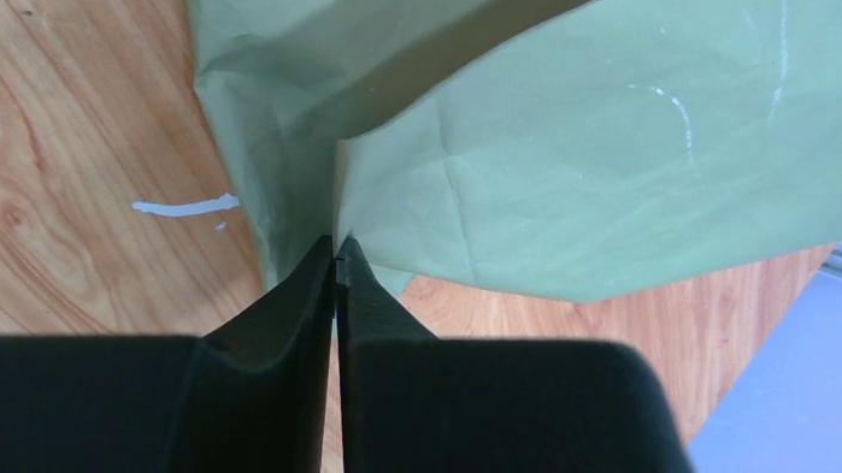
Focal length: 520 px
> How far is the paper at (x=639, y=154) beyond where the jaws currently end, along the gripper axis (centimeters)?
Depth-wise, along the approach, the paper at (x=639, y=154) lies in front of the fingers by 6.8 centimeters.
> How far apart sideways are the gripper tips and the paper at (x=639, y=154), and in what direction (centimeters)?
Laterally, the paper at (x=639, y=154) lies away from the gripper tips by 12.4 centimeters right.
